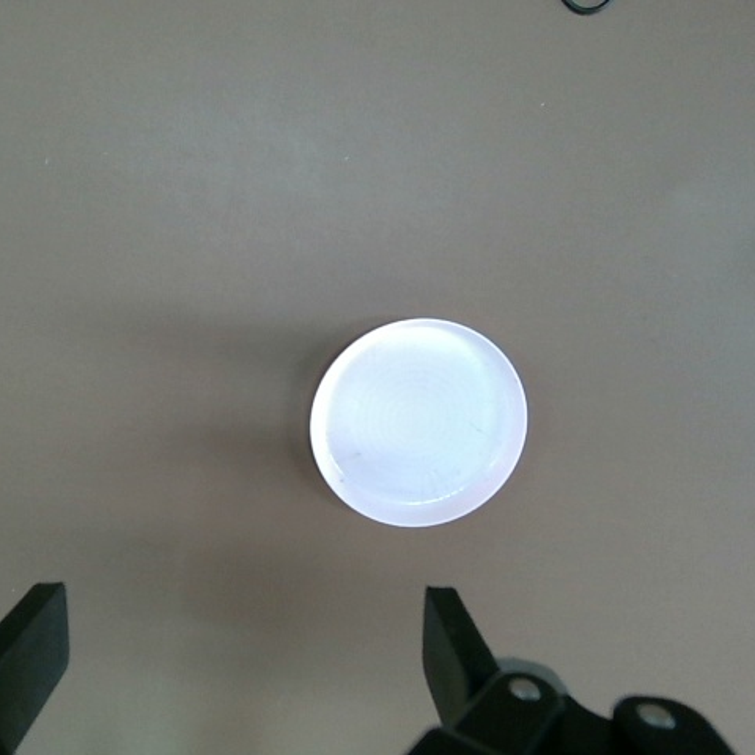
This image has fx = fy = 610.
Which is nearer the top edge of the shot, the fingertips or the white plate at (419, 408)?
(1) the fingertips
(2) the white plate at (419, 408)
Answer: (2)
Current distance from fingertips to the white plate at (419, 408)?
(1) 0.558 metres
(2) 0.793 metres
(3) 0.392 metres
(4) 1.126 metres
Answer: (3)
